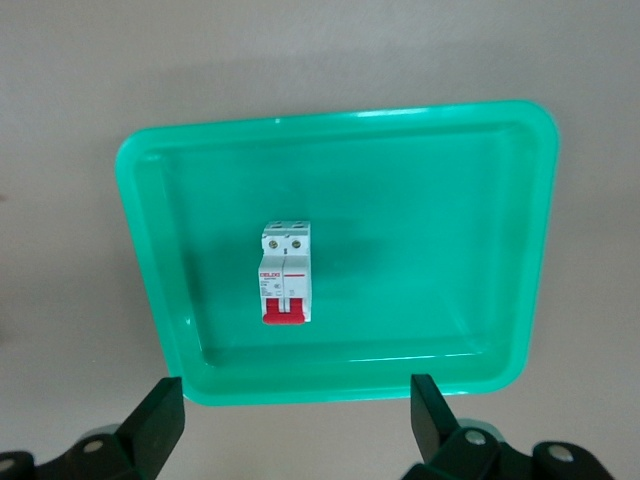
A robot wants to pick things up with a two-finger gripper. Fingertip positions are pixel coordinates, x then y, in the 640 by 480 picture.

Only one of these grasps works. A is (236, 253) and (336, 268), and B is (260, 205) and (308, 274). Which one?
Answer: A

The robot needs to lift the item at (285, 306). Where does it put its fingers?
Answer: [[250, 271], [323, 270]]

